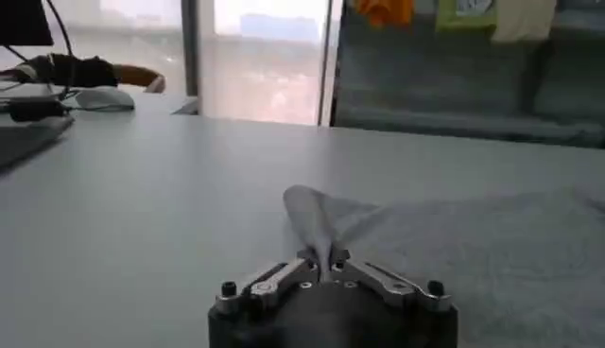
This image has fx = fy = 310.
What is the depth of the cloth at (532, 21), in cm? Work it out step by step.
Physical size ≈ 18.8 cm
Edges: (496, 21), (552, 21)
Size in pixels = 552 − 496 = 56 px
Depth = focal length × physical size ÷ size in pixels = 310 × 18.8 ÷ 56 = 104.1 cm
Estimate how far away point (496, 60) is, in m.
1.411
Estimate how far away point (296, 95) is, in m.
1.690
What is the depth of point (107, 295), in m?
0.187
